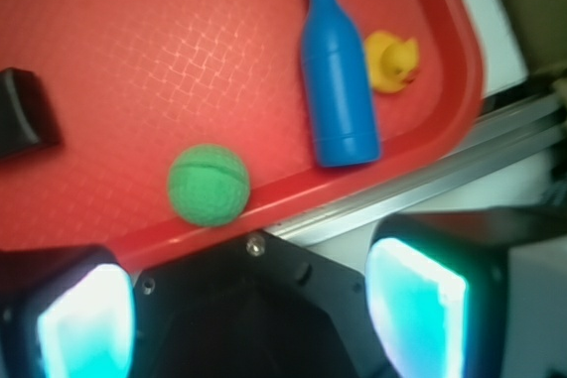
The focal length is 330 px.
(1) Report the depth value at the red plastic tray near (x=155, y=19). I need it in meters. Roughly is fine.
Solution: 0.19 m
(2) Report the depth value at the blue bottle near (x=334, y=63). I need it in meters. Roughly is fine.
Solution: 0.16 m
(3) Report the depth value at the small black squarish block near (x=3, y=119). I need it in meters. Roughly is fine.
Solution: 0.16 m
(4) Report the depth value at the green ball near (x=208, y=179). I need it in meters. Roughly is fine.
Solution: 0.15 m
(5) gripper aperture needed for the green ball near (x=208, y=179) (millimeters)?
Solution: 39 mm
